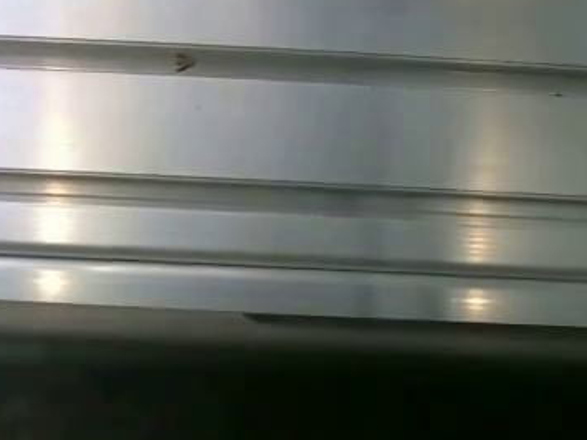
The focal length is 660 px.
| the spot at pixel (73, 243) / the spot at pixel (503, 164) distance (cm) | 13.5 |
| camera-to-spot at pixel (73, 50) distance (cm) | 20.0 |
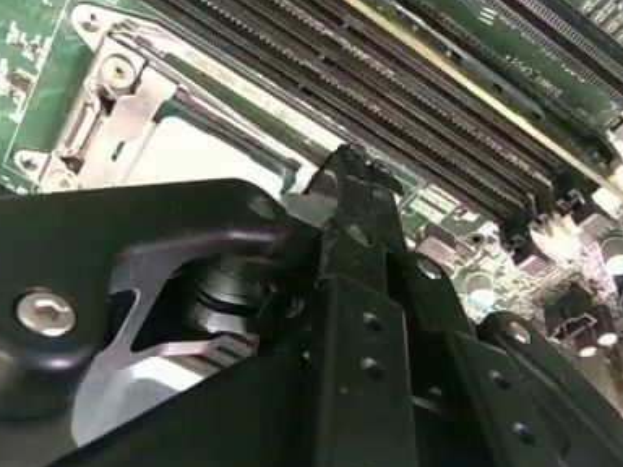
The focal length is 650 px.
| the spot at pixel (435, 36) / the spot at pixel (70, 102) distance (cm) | 10.5 |
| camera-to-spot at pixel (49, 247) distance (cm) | 7.9 |
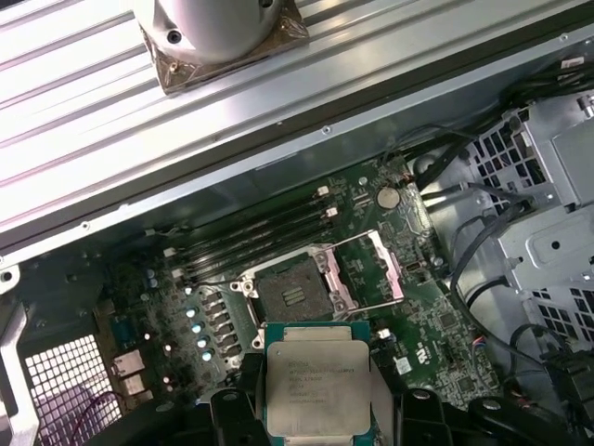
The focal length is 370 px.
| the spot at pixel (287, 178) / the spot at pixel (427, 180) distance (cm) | 14.2 |
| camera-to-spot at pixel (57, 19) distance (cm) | 38.4 |
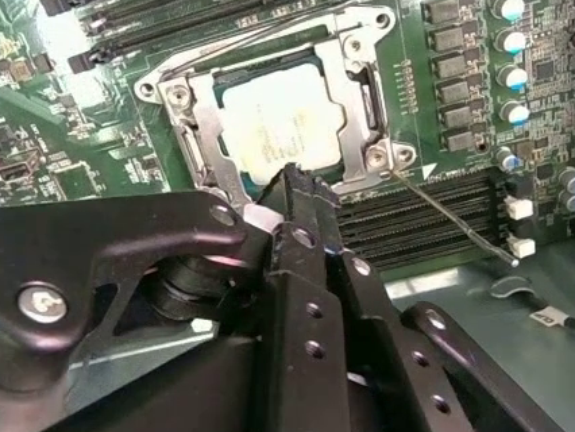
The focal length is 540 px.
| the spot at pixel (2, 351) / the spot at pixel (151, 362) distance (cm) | 20.2 |
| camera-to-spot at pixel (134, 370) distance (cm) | 25.3 |
